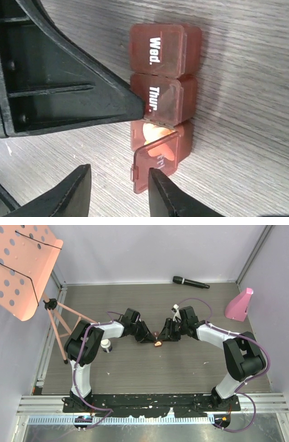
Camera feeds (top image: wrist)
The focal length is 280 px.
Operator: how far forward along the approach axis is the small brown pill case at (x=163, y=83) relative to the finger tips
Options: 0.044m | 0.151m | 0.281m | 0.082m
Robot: 0.044m
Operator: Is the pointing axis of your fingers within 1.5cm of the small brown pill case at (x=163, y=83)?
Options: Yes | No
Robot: No
